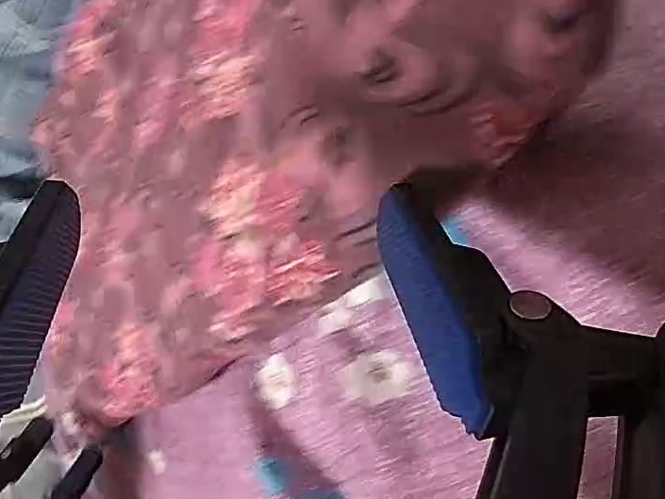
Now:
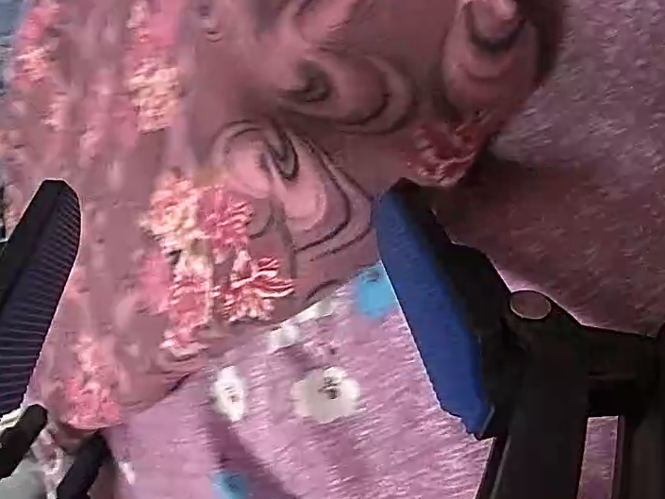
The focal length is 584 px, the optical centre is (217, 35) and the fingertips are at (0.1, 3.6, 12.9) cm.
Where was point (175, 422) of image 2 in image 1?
[216, 408]
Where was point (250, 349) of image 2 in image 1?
[300, 334]
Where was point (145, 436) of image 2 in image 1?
[181, 423]
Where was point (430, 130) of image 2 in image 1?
[489, 109]
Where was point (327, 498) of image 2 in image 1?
[373, 480]
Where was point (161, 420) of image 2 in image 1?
[201, 406]
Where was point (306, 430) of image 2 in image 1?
[354, 413]
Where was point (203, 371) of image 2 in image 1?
[250, 355]
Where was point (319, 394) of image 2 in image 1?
[368, 377]
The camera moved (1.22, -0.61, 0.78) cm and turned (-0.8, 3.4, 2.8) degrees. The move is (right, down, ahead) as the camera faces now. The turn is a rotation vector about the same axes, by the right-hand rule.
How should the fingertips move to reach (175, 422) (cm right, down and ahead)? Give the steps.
Same point in image 1: (216, 408)
Lens distortion: too large to triangulate
Depth by eye: about 20.8 cm
Right of the camera: about -1.8 cm
Down from the camera: about 16.4 cm
From the fingertips = (right, down, depth) - fingertips = (-1.8, 16.4, 20.8) - (0.1, 3.6, 12.9) = (-1.9, 12.8, 7.9) cm
Is that point where the fingertips would close? no
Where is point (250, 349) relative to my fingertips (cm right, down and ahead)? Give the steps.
Same point in image 1: (300, 334)
Lens distortion: too large to triangulate
Depth by eye: about 16.7 cm
Right of the camera: about 1.0 cm
Down from the camera: about 10.0 cm
From the fingertips = (right, down, depth) - fingertips = (1.0, 10.0, 16.7) - (0.1, 3.6, 12.9) = (0.9, 6.4, 3.8) cm
Is that point where the fingertips would close? no
